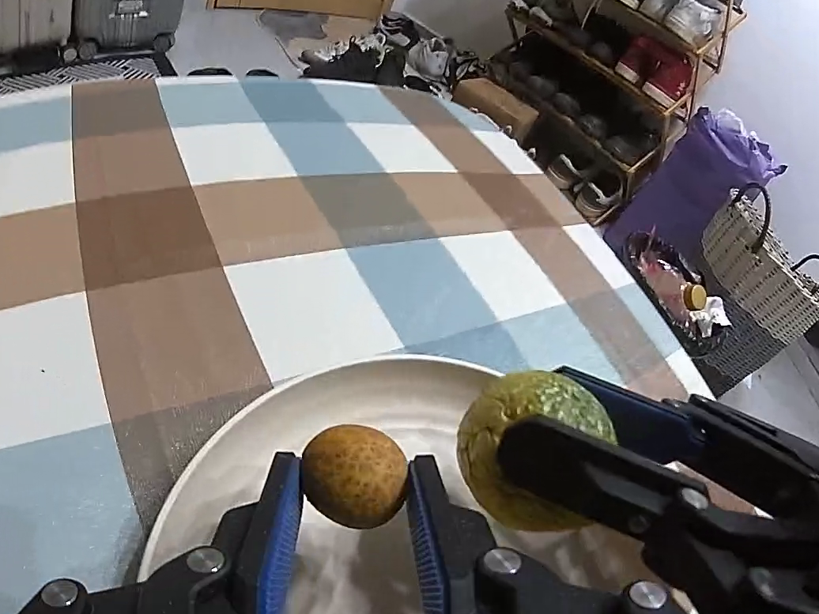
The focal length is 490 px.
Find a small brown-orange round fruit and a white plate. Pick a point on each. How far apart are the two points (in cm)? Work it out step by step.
Small brown-orange round fruit: at (356, 487), depth ≈ 11.2 cm
White plate: at (241, 446), depth ≈ 14.8 cm
Difference in the image plane ≈ 3.6 cm
Depth difference = 14.8 − 11.2 = 3.6 cm
Total distance = √(difference in the image plane² + depth difference²) = √(3.6² + 3.6²) = 5.1 cm
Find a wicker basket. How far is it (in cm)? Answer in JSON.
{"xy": [755, 273], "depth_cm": 71.0}
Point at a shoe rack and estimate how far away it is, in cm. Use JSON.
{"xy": [620, 43], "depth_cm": 110.2}
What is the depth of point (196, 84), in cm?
31.9
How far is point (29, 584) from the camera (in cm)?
11.6
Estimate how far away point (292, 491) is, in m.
0.107
